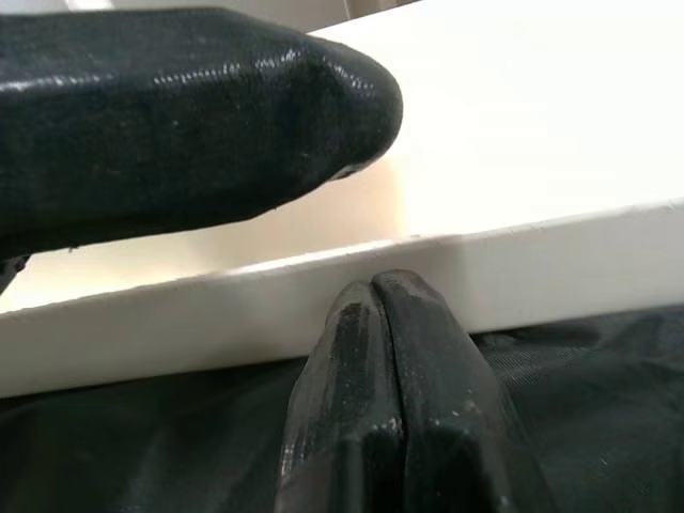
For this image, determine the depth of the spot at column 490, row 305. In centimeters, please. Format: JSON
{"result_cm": 10.5}
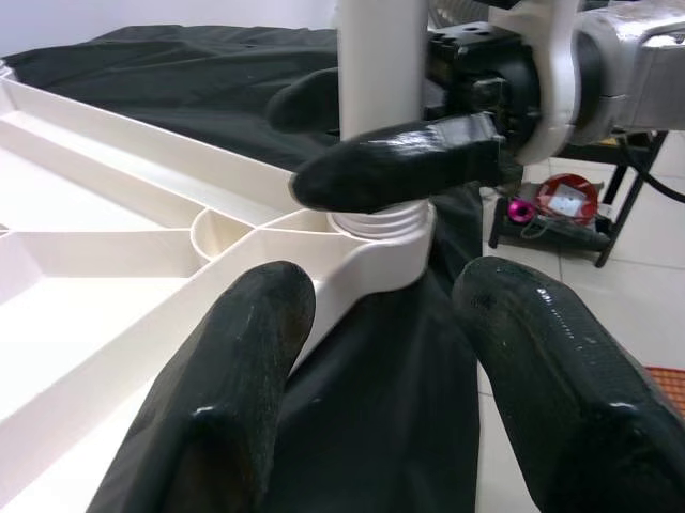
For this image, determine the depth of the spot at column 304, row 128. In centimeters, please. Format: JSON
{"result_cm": 23.0}
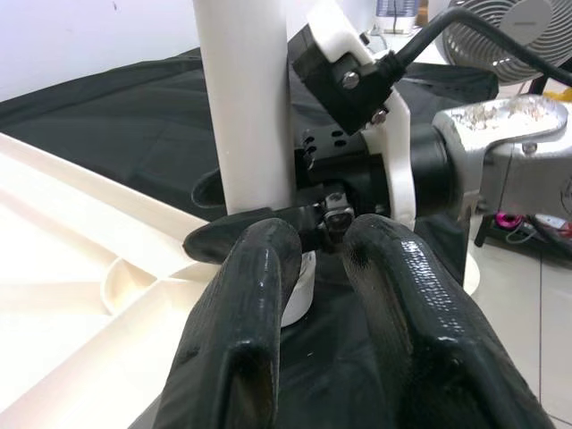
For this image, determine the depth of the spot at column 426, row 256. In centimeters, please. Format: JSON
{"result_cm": 6.9}
